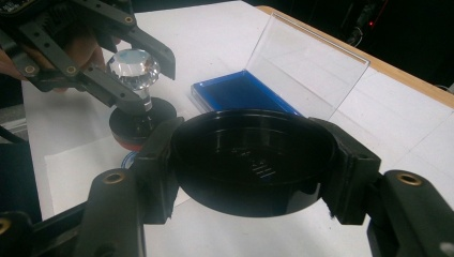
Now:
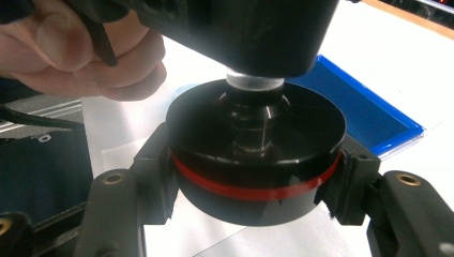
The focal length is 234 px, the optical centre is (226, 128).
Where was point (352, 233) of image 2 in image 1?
hidden
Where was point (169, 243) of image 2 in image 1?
hidden
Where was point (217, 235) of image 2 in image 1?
hidden
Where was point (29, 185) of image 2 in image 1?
out of view
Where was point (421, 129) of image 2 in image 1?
hidden
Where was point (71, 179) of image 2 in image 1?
[13, 187]
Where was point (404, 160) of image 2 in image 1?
hidden
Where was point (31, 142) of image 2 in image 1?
out of view
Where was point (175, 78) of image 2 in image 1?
hidden
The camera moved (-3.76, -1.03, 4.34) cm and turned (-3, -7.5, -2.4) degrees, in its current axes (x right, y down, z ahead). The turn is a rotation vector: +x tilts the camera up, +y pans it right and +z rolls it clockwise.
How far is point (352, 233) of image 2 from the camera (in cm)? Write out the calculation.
Same point in image 1: hidden, so can't triangulate
Depth ≈ 15.3 cm
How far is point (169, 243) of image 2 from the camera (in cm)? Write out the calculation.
Same point in image 1: hidden, so can't triangulate
Depth ≈ 14.6 cm
